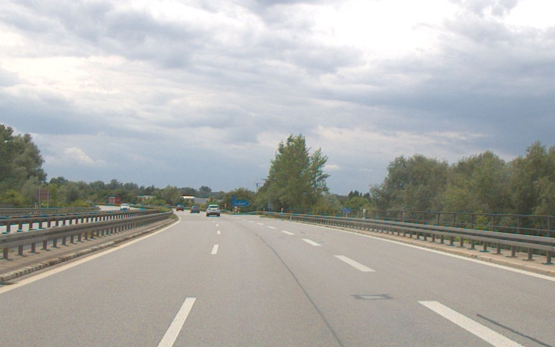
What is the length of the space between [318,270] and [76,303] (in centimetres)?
771

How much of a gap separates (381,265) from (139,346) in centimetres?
1261

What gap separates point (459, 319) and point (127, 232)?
3096 centimetres

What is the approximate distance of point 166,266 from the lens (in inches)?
811

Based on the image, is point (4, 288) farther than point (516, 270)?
No

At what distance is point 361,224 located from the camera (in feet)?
163

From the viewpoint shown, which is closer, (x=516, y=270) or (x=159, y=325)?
(x=159, y=325)

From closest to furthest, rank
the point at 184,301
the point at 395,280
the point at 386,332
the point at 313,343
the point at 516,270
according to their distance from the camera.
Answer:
the point at 313,343 < the point at 386,332 < the point at 184,301 < the point at 395,280 < the point at 516,270

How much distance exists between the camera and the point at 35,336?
9.63m

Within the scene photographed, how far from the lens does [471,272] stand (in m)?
18.4

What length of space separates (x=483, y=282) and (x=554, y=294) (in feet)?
8.02

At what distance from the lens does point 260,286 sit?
1537 cm

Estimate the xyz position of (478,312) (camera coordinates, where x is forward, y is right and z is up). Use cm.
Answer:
(1156, 283, -188)

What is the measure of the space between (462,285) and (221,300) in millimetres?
5045

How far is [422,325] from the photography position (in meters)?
10.5

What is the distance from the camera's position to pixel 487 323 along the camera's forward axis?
10.5m

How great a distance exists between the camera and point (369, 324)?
34.4ft

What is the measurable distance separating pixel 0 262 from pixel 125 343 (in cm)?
1069

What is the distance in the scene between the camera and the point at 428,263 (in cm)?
2135

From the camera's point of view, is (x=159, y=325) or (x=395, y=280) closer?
(x=159, y=325)

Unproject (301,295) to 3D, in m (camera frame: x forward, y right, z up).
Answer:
(13.98, 0.41, -1.99)

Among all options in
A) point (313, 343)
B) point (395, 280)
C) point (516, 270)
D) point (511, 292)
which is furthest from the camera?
point (516, 270)

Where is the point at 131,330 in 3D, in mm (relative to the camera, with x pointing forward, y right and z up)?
(9992, -1795, -1840)
